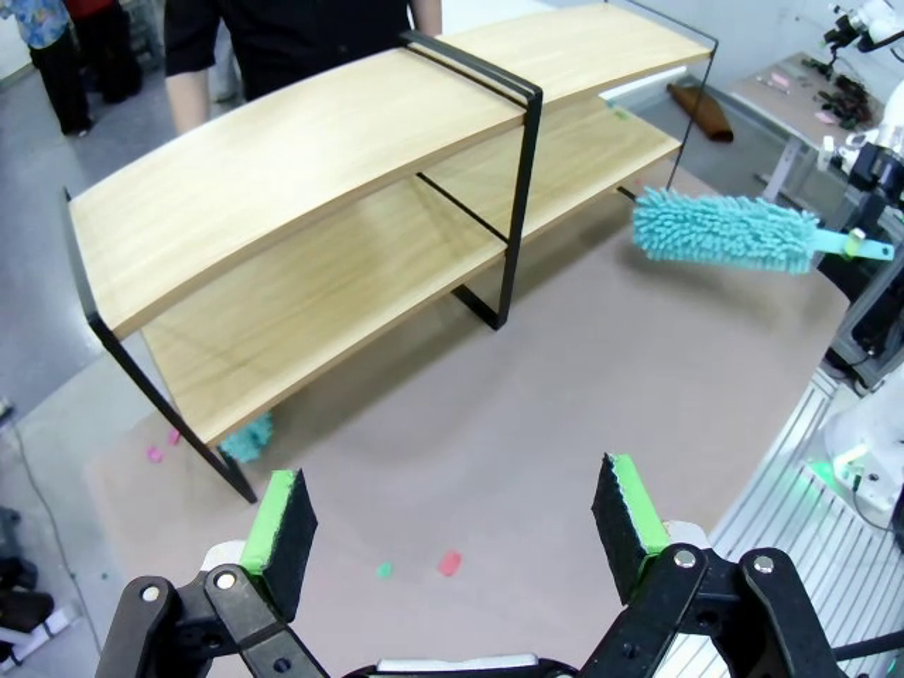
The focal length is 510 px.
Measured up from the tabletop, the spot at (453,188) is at 160 mm.
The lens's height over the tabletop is 580 mm.
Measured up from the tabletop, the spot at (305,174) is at 341 mm.
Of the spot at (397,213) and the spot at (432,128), the spot at (397,213) is lower.
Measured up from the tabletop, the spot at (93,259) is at 339 mm.
